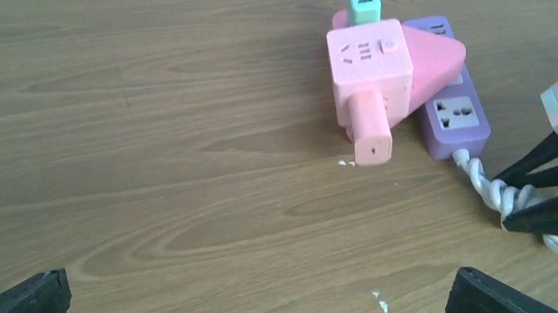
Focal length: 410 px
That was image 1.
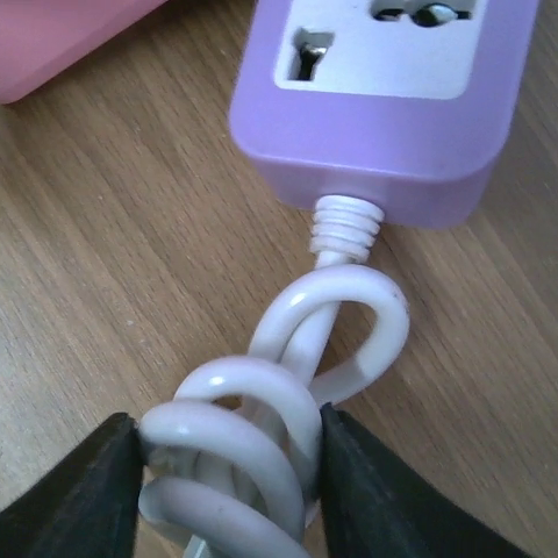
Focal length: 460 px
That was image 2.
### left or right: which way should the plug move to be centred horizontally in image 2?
left

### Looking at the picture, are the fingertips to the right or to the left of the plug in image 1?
left

